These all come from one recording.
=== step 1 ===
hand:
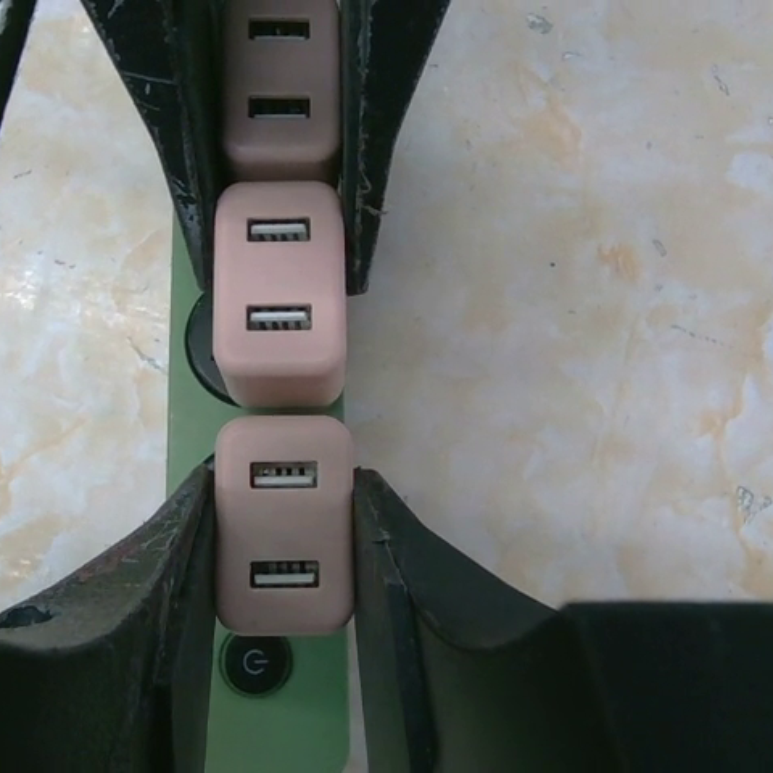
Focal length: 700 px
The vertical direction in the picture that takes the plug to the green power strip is down.
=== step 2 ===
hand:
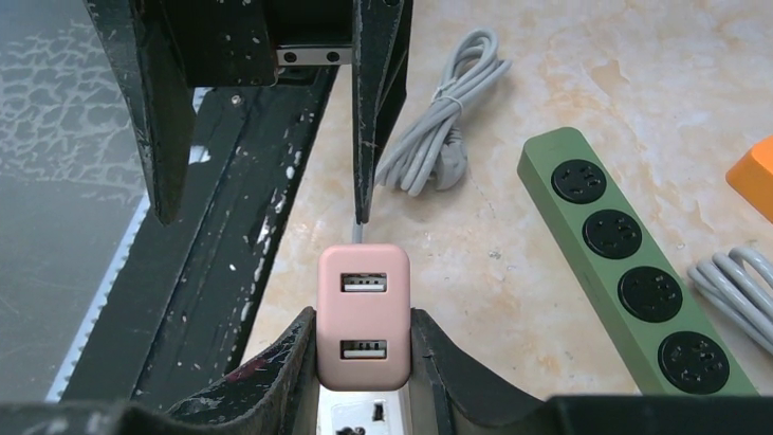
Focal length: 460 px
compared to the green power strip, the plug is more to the left in this shot.
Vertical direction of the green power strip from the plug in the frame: down
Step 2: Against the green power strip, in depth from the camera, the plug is closer.
